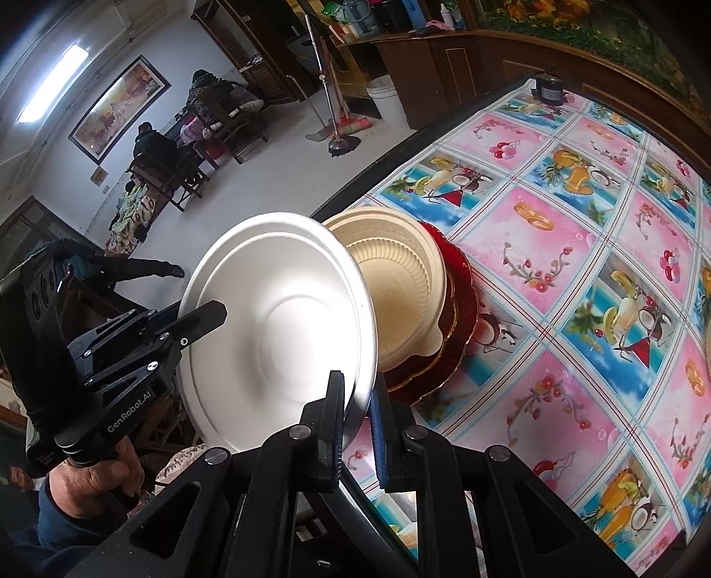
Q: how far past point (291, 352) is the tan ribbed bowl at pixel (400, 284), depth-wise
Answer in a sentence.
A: Relative to point (291, 352), the tan ribbed bowl at pixel (400, 284) is further back by 70 mm.
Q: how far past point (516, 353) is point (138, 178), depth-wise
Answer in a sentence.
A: Relative to point (516, 353), point (138, 178) is further back by 2858 mm.
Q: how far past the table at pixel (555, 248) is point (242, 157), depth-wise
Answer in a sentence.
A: Relative to the table at pixel (555, 248), point (242, 157) is further back by 2429 mm.
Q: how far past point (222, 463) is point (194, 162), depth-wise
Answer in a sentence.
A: Relative to point (222, 463), point (194, 162) is further back by 2675 mm.
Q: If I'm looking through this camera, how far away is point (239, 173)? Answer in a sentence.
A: The photo places point (239, 173) at a depth of 2480 mm.
